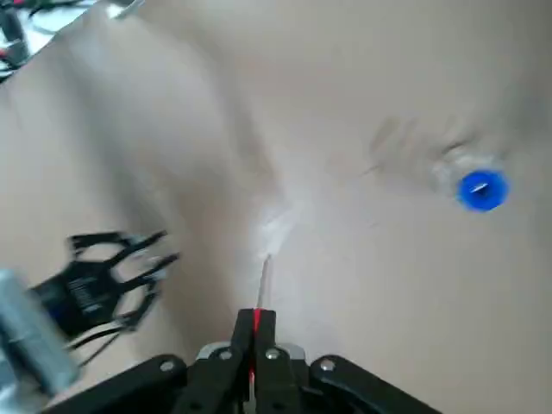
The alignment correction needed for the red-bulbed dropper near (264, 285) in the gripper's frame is 13 mm left and 107 mm down.
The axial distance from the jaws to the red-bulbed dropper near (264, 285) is 352 mm.
